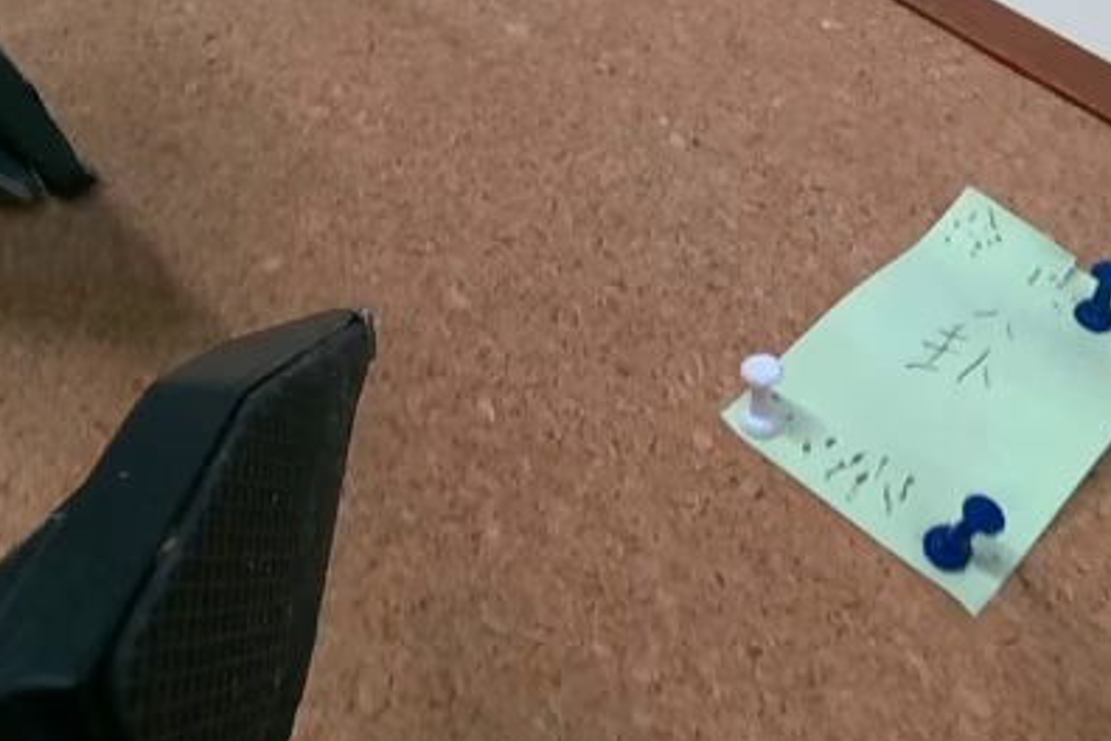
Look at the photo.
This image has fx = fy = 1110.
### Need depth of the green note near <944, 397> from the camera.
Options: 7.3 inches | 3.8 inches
7.3 inches

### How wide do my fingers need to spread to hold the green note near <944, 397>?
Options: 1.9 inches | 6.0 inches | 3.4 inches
1.9 inches

